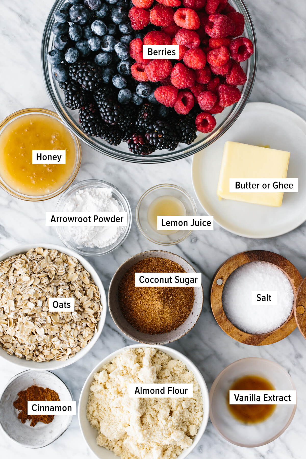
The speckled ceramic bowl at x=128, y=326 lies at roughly 493 mm from the camera.
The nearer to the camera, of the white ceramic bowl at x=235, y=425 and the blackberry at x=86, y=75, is the blackberry.
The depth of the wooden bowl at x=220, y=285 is 488 mm.
